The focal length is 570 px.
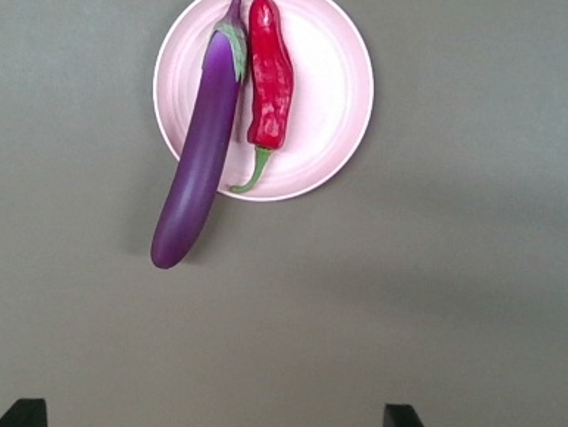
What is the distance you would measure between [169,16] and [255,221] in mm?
209

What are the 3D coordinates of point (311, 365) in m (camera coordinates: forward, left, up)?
(0.587, -0.027, -0.157)

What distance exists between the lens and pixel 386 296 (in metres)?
0.58

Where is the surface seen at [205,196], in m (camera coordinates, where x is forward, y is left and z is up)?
(0.491, 0.068, 0.015)

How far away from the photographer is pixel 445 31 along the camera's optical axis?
1.752ft

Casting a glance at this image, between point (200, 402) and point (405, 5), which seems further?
point (200, 402)

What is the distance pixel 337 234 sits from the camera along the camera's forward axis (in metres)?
0.56

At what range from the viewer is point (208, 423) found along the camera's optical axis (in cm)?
59.6

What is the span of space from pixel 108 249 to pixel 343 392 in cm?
28.2

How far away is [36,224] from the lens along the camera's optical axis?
557mm

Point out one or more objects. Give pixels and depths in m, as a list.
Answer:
- pink plate (327, 40): 0.525 m

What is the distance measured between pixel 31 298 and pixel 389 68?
1.383 ft

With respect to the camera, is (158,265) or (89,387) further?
(89,387)

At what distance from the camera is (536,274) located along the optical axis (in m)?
0.57

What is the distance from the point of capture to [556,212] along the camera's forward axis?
0.56 meters

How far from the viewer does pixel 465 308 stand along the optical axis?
579 mm

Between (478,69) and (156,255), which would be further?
(478,69)

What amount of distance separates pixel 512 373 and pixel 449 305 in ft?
0.33
